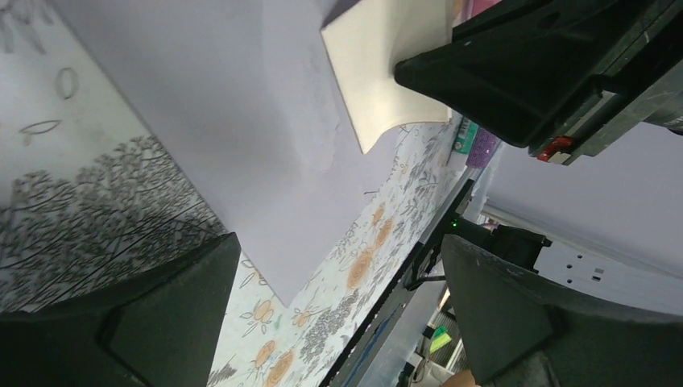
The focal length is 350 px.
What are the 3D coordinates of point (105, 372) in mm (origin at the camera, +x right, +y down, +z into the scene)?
(-46, 34, 67)

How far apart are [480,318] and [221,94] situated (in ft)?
0.373

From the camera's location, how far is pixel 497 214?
83.4 cm

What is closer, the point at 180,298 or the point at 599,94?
the point at 180,298

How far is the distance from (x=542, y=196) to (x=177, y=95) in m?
0.835

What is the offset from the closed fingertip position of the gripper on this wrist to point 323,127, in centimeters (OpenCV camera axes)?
(-0.8, -5.5, 3.1)

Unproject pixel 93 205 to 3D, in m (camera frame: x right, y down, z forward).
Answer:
(-0.073, 0.003, 0.101)

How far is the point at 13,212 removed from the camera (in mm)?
86

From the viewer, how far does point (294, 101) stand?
15.4 centimetres

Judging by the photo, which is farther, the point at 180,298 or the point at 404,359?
the point at 404,359

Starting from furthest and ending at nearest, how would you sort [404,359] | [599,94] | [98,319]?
[404,359] → [599,94] → [98,319]

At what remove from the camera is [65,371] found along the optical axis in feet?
0.194

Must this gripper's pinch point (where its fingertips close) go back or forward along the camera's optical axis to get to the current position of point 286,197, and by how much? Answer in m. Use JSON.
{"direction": "forward", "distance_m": 0.028}

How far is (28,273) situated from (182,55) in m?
0.075

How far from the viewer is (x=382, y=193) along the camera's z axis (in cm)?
28.4

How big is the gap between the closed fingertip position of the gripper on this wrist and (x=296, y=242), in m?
0.061

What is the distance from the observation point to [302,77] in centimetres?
15.2

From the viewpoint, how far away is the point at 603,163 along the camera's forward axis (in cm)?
66.2

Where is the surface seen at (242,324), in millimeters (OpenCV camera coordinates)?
(-56, 71, 191)

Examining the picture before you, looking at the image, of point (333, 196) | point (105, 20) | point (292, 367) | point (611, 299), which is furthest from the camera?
point (611, 299)

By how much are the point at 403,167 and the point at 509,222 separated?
2.097ft

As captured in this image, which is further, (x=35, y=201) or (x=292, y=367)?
(x=292, y=367)

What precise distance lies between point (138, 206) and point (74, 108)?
0.118 ft

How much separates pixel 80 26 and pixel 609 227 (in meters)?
0.915

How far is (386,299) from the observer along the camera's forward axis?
438mm

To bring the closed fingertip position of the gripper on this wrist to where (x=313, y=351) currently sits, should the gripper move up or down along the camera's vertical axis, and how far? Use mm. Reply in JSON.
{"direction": "down", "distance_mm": 117}

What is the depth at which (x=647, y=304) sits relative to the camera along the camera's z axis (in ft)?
1.257
